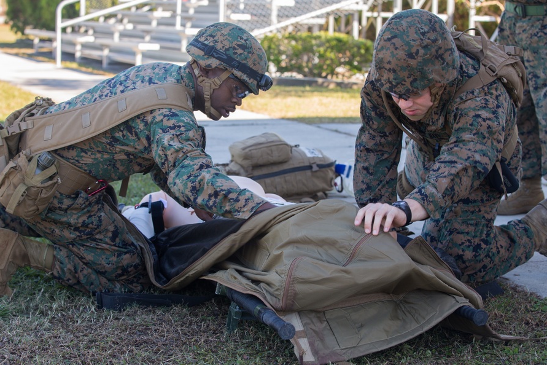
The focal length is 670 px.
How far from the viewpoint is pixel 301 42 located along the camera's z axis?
1329cm

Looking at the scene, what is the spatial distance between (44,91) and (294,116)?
4.15 meters

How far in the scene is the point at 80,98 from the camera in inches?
127

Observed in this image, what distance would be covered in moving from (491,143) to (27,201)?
81.4 inches

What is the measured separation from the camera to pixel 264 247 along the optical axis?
2841mm

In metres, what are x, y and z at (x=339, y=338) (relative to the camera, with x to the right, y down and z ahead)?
(0.25, 0.60, 2.62)

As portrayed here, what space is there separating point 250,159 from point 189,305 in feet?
5.52

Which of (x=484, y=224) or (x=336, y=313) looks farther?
(x=484, y=224)

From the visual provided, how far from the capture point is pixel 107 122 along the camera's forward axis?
9.99 feet

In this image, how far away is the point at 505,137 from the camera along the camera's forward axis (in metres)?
3.26

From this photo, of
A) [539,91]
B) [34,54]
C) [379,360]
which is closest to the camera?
[379,360]

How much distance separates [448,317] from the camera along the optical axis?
2.81 meters

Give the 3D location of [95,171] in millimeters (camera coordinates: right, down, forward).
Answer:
(-859, -55, 3239)

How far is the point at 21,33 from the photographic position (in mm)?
22621

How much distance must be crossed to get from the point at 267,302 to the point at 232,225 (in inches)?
19.8

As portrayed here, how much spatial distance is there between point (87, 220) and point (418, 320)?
5.39 feet

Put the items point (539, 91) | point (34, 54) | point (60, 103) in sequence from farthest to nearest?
point (34, 54) > point (539, 91) > point (60, 103)

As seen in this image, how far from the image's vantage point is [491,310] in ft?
10.3

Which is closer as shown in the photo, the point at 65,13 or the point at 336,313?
the point at 336,313

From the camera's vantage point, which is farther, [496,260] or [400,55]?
[496,260]

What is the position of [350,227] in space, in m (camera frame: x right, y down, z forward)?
(0.31, 0.18, 2.72)

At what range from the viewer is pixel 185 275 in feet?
9.95

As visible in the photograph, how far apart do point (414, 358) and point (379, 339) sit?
0.16 metres
